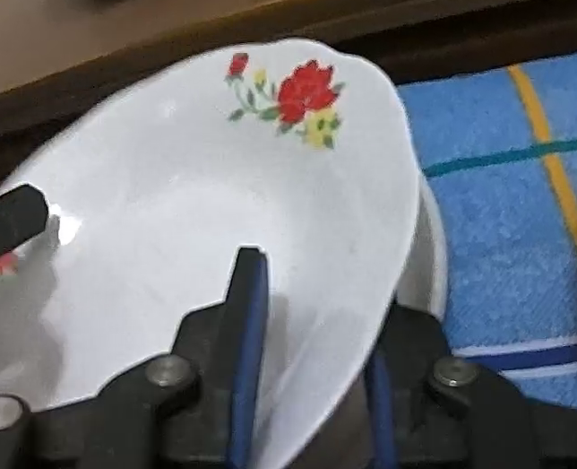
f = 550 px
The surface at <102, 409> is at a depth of 3.0 in.
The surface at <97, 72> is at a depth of 10.7 in.
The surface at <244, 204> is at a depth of 6.5 in.
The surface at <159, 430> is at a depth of 3.0 in.
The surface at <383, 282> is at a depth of 4.0 in.
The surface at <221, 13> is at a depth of 9.6 in.
